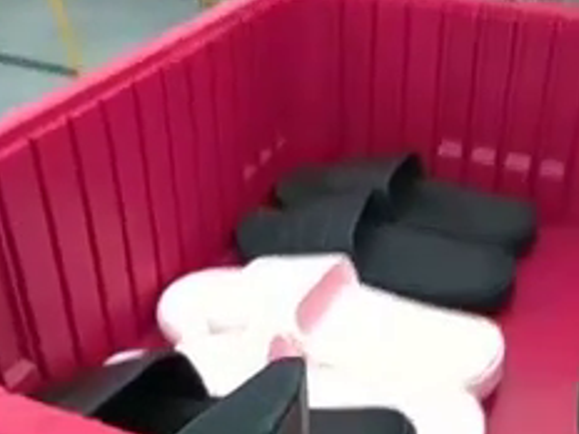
The spot at (8, 155) — depth? I need it in centimetres. Answer in JSON.
=> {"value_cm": 47.5}
How far away does the spot at (305, 323) sit from the point where this was shot? I need it in centimetres. Answer in JSON.
=> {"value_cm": 56.6}
From where this photo was taken, how far away is the spot at (340, 123)? I need it in centimetres. Answer in JSON.
=> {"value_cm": 79.8}
From this vantage point, how far off is the spot at (263, 198)? I need it in centimetres. Answer in JSON.
=> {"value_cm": 76.2}
